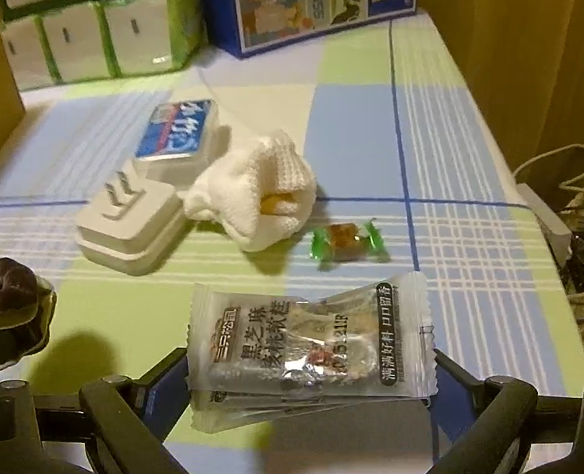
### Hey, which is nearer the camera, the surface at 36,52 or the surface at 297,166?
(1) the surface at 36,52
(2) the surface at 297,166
(2) the surface at 297,166

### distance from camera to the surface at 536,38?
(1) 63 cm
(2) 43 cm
(1) 63 cm

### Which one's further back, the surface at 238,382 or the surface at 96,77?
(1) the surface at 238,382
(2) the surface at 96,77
(2) the surface at 96,77

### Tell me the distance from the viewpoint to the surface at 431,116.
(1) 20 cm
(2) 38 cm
(2) 38 cm

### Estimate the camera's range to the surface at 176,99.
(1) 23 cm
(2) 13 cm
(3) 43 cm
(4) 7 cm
(3) 43 cm

